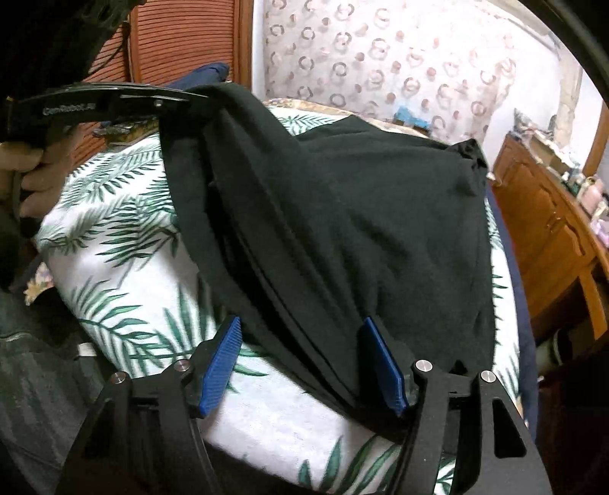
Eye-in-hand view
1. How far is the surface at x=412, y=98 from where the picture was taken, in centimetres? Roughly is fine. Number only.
148
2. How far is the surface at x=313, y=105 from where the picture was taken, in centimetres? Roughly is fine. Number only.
130
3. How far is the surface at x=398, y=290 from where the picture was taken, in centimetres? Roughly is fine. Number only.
12
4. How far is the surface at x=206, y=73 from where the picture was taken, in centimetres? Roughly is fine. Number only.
37
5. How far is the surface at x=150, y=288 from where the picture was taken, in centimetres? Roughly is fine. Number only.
13
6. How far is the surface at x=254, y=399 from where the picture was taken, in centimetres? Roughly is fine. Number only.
9
